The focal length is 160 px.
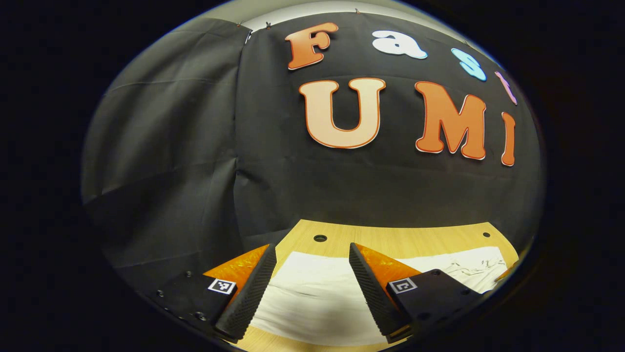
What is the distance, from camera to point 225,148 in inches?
23.56

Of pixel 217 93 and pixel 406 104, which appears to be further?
pixel 217 93

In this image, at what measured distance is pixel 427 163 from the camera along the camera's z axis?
45.3 centimetres

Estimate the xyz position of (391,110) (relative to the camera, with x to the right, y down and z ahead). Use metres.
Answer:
(0.275, -0.267, 0.437)

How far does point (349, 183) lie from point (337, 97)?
38.4 centimetres

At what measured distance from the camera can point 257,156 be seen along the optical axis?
64.4 cm

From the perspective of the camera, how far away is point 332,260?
47.2cm

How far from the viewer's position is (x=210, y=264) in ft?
1.63

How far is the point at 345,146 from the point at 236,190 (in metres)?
0.52

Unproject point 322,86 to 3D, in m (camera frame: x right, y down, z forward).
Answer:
(0.044, -0.408, 0.504)

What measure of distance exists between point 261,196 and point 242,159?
211mm

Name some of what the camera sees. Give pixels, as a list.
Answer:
- white trousers [318,298]

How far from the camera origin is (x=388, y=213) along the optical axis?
600mm

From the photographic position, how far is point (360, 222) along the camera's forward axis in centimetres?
67.0

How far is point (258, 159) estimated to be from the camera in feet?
2.13

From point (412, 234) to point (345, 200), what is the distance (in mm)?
398

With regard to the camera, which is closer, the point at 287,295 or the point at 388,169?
the point at 287,295

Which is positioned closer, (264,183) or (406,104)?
(406,104)
